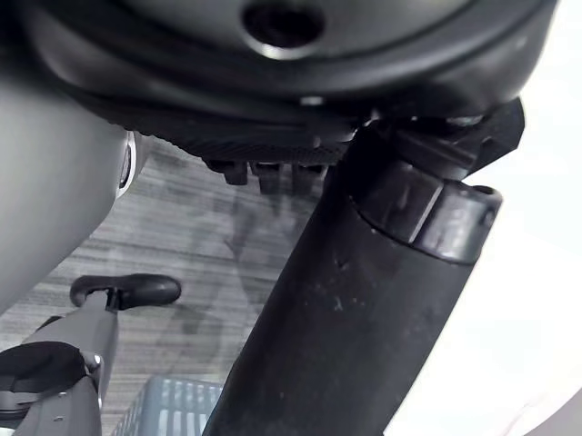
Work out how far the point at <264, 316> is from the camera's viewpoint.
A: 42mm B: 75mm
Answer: B
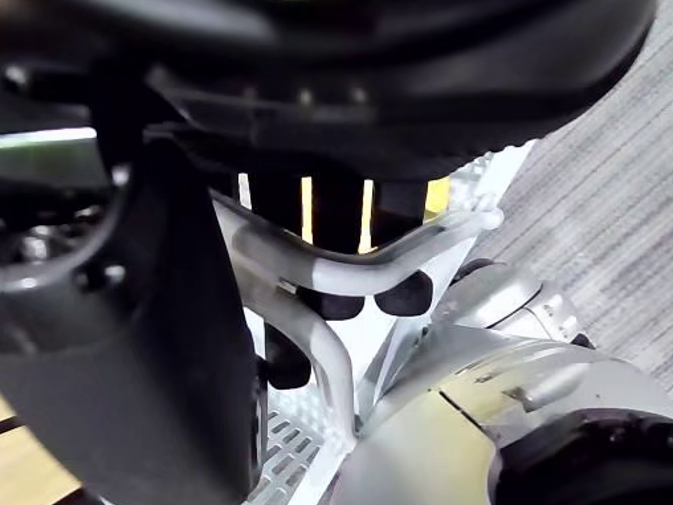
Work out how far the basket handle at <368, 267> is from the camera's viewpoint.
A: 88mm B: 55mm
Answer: A
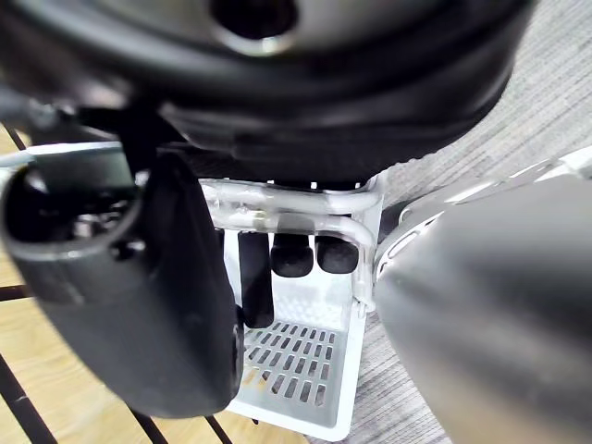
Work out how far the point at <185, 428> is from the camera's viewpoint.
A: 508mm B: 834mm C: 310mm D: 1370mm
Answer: C
